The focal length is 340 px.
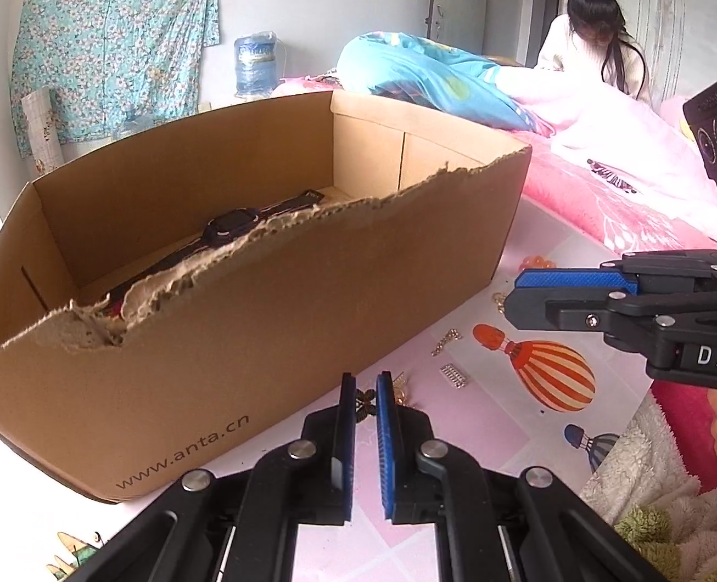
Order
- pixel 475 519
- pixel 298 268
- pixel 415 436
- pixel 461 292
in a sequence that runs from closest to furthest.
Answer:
pixel 475 519 → pixel 415 436 → pixel 298 268 → pixel 461 292

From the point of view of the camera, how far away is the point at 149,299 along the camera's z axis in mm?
80

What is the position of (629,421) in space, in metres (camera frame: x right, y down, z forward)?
(0.180, 0.084, 0.157)

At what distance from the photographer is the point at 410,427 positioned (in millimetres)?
93

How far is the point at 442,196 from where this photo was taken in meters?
0.14

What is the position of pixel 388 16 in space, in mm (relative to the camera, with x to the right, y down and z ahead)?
(222, -2043, 1882)

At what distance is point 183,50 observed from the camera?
1423 millimetres

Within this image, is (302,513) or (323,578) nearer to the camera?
(302,513)

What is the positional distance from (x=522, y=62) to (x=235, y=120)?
3671 mm

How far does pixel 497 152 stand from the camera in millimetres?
198

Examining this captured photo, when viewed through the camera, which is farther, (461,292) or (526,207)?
(526,207)

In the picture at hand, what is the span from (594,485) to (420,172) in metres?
0.26

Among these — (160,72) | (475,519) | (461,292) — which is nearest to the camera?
(475,519)

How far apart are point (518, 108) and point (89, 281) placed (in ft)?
2.34

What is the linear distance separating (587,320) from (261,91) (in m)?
2.12

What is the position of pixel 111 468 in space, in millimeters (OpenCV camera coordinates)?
(-103, 72, 98)

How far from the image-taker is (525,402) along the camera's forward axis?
0.17m

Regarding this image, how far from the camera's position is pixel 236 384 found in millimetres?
123

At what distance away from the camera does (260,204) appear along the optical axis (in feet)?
1.06

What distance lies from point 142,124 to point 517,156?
207.1 cm

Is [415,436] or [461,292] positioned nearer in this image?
[415,436]

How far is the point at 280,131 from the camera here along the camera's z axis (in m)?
0.29

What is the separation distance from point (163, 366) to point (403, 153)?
0.805ft
